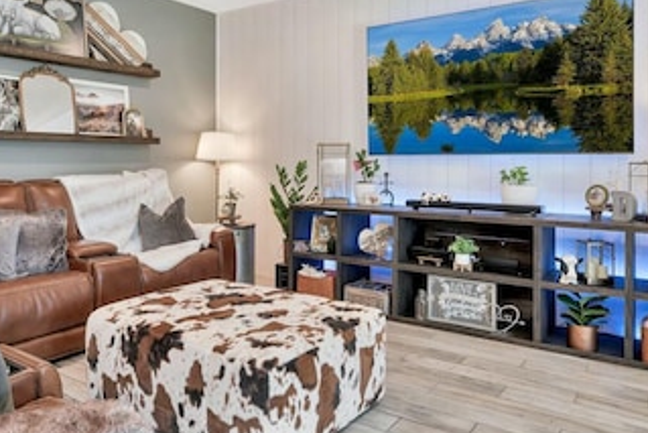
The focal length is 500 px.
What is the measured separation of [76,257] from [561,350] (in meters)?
3.00

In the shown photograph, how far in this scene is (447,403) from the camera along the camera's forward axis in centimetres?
248

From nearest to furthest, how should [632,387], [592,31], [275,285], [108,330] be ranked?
[108,330], [632,387], [592,31], [275,285]

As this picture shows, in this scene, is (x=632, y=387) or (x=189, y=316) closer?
(x=189, y=316)

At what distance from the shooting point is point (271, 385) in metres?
1.83

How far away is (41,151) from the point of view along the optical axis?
12.0ft

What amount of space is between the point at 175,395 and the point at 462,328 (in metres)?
2.07

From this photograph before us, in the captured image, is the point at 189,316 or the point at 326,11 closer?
the point at 189,316

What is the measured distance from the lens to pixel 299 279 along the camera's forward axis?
13.2 ft

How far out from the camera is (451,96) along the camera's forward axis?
3699 mm

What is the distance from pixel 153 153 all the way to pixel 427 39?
8.38 ft

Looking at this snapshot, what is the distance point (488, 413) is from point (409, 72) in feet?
8.13

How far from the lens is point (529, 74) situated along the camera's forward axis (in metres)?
3.38

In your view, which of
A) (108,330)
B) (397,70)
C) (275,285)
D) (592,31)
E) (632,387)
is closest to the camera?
(108,330)

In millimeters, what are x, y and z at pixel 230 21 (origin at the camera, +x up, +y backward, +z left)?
(1961, -4788, 938)

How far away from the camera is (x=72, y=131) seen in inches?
146

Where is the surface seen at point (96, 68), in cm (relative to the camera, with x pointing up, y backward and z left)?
(118, -377, 179)

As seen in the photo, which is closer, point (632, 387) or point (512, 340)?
point (632, 387)

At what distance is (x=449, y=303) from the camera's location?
11.5ft

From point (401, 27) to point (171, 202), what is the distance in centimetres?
233

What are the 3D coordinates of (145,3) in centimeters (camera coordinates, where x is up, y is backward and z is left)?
(188, -416, 157)

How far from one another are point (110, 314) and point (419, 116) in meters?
2.61

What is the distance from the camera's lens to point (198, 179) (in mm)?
4871
